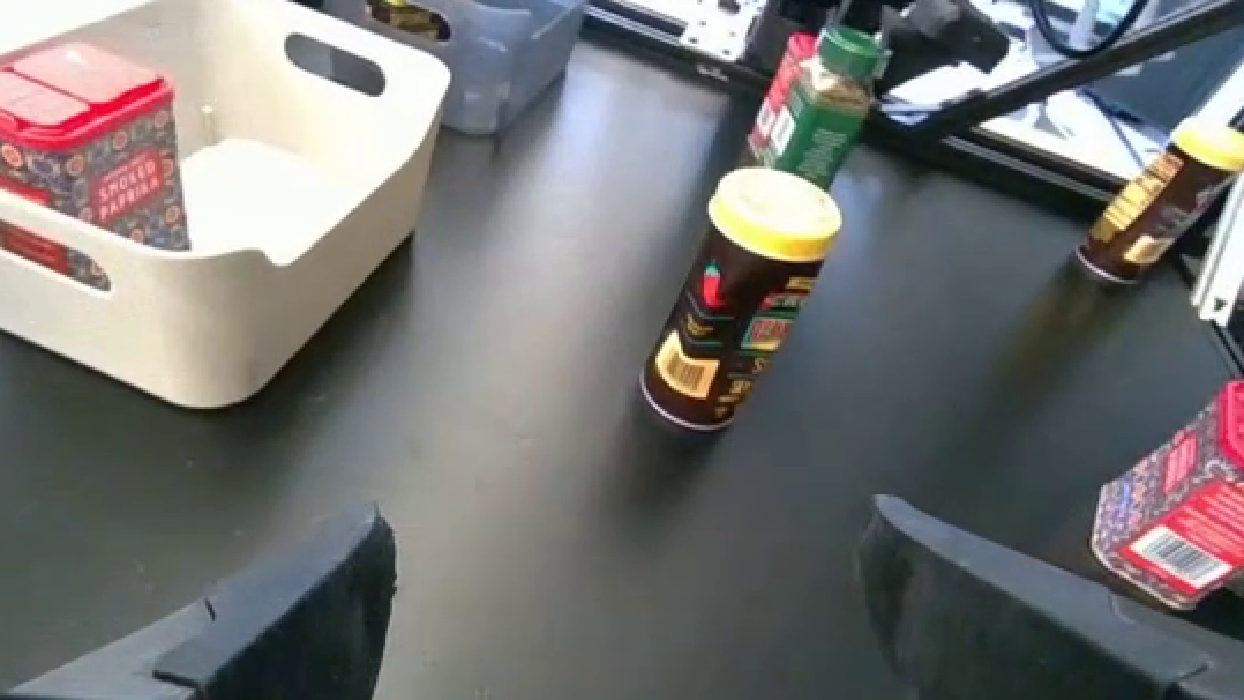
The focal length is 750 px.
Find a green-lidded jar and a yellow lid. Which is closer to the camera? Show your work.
Green-lidded jar: pixel (818, 123), depth ≈ 46.6 cm
Yellow lid: pixel (772, 213), depth ≈ 27.5 cm
Compare the depths: 27.5 < 46.6
Answer: yellow lid
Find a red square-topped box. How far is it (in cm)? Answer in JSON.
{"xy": [65, 116], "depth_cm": 25.7}
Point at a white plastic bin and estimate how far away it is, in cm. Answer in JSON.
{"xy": [305, 151], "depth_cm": 40.8}
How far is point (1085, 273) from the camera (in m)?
0.54
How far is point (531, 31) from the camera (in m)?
0.47
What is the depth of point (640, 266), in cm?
42.3
